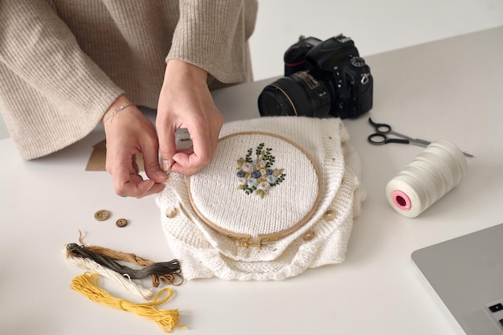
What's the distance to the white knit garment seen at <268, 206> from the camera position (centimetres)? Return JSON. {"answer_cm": 96.1}
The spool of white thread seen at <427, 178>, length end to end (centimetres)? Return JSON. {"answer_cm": 11.4}
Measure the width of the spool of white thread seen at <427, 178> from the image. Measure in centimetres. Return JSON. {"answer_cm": 6.0}
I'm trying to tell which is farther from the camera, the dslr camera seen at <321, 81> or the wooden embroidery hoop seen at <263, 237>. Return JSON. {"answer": "dslr camera"}
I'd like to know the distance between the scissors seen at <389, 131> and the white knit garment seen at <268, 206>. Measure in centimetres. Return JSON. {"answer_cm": 28.1}
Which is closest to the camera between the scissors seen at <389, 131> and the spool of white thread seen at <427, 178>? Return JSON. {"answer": "spool of white thread"}
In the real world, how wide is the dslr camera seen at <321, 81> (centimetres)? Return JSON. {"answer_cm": 12.3}
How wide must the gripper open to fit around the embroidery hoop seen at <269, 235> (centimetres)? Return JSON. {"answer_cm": 16.2}
